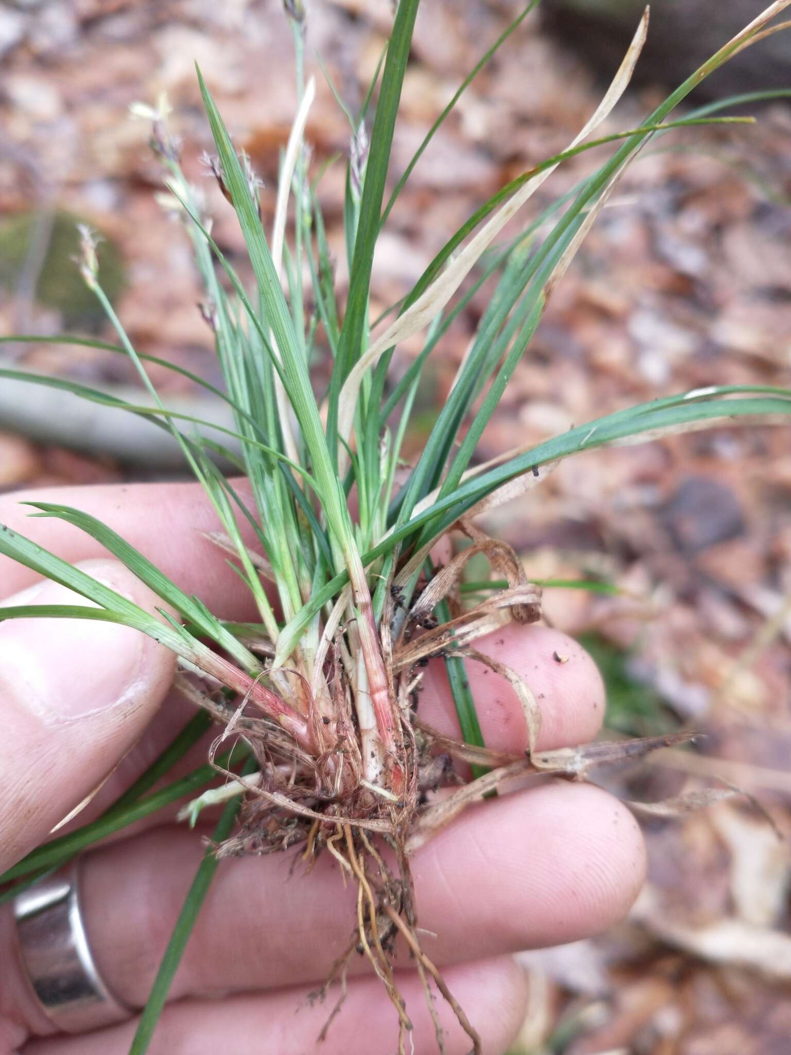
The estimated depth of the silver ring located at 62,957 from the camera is 12.5 cm.
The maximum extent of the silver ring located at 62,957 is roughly 2.0 cm.
